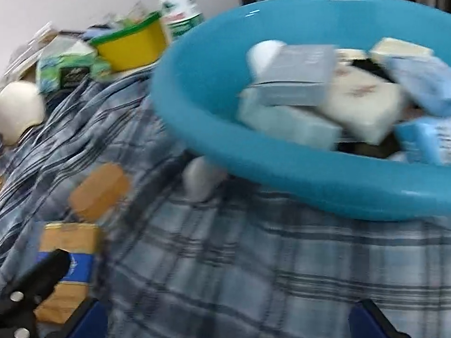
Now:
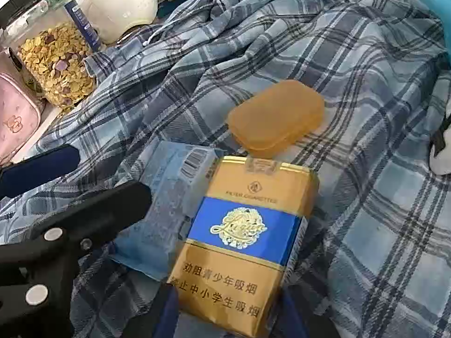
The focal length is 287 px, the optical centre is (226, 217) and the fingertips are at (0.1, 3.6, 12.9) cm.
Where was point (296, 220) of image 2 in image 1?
[91, 256]
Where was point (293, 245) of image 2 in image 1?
[93, 271]
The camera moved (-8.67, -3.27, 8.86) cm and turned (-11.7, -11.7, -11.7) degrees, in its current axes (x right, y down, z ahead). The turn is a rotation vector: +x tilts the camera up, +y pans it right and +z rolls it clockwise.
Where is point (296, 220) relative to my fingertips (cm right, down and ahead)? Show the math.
In image 1: (91, 256)
Lens distortion: too large to triangulate
Depth ≈ 11.4 cm
Right of the camera = (x − centre x) × depth / focal length = (296 − 226) × 11.4 / 287 = 2.8 cm
Down from the camera = (y − centre y) × depth / focal length = (220 − 217) × 11.4 / 287 = 0.1 cm
From the fingertips = (right, down, depth) − fingertips = (2.8, 0.1, 11.4) − (0.1, 3.6, 12.9) = (2.7, -3.5, -1.5) cm
Between the fingers? no
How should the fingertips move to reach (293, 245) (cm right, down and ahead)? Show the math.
In image 1: (93, 271)
Lens distortion: too large to triangulate
Depth ≈ 11.4 cm
Right of the camera ≈ 2.8 cm
Down from the camera ≈ 1.2 cm
From the fingertips = (right, down, depth) − fingertips = (2.8, 1.2, 11.4) − (0.1, 3.6, 12.9) = (2.7, -2.4, -1.5) cm
Between the fingers? no
